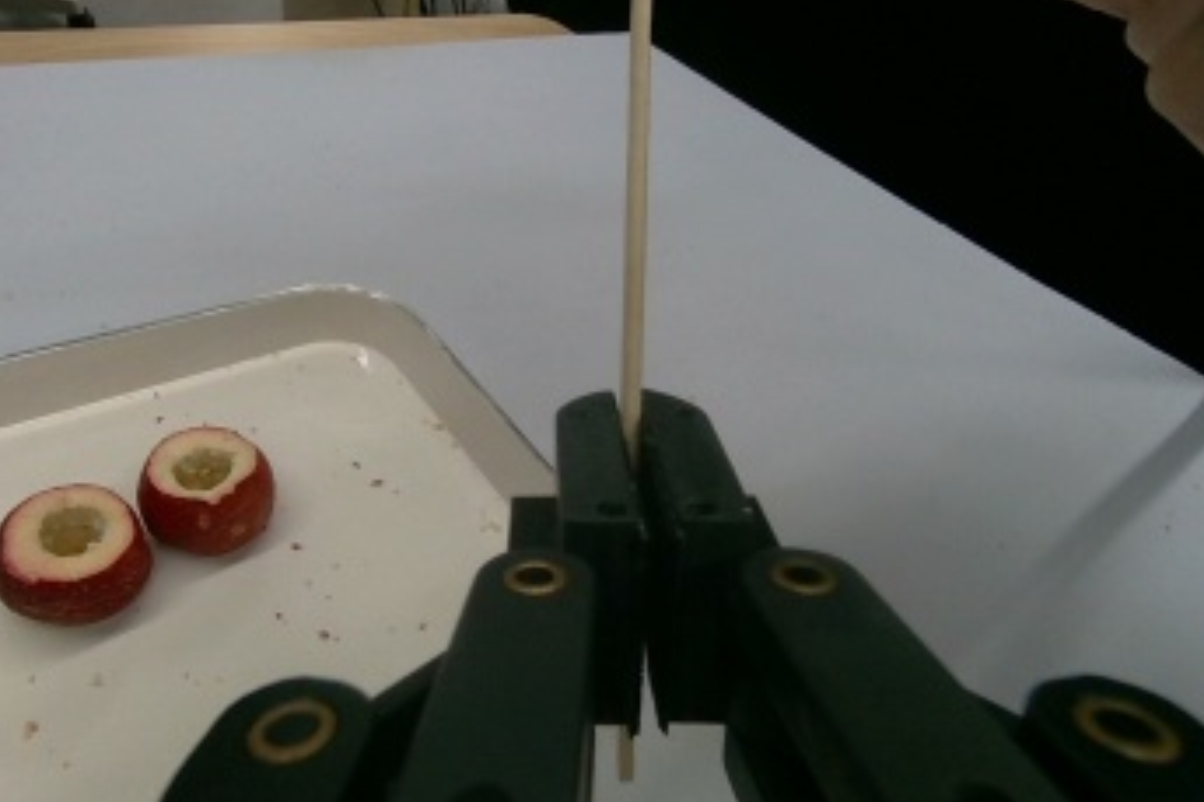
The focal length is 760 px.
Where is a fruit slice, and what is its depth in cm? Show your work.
Pixel: (68, 548)
Endpoints: (71, 485), (71, 625)
Apparent size = 625 - 485 = 140 px
Actual size ≈ 3.1 cm
Depth = focal length * actual size / apparent size = 760 * 3.1 / 140 = 16.8 cm
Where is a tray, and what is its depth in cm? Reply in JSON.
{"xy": [33, 723], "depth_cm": 15.3}
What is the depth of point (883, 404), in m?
0.289
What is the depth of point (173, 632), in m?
0.172
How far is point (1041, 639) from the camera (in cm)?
22.2
